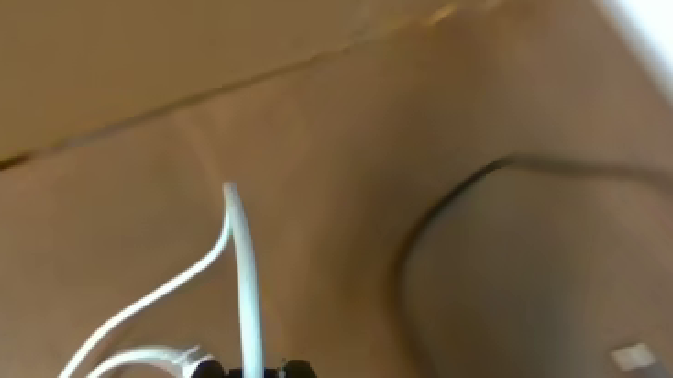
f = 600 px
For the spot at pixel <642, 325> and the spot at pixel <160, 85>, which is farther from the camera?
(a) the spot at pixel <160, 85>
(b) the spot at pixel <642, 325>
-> (b) the spot at pixel <642, 325>
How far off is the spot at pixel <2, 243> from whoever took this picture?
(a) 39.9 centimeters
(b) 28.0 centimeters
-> (b) 28.0 centimeters
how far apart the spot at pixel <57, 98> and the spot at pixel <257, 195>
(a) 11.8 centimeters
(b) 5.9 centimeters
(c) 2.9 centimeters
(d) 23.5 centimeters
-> (a) 11.8 centimeters
